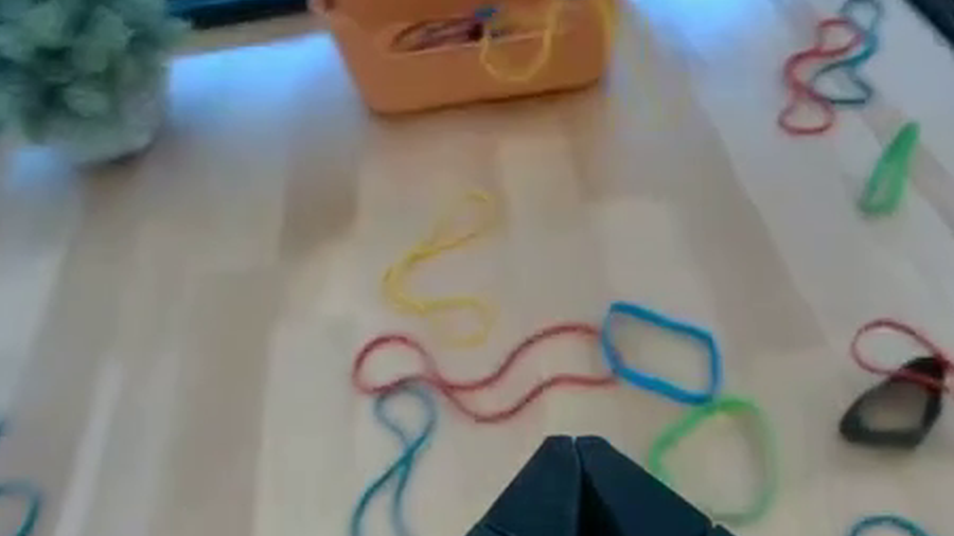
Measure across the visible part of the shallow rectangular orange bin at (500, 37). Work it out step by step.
True size ≈ 17.7 cm
Edge pixels: (333, 37), (609, 37)
Size in pixels = 609 − 333 = 276 px
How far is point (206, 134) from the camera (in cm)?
49.8
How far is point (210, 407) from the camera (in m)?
0.349
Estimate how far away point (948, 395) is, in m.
0.310
